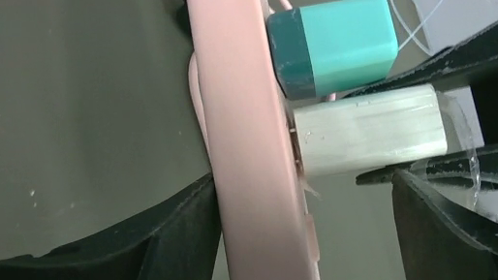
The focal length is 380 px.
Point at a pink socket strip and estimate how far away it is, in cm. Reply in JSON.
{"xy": [268, 233], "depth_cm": 12.4}
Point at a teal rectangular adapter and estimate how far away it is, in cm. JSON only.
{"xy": [335, 46], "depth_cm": 13.4}
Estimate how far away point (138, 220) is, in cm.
9.5
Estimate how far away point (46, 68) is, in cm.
22.5
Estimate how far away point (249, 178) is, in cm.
12.6
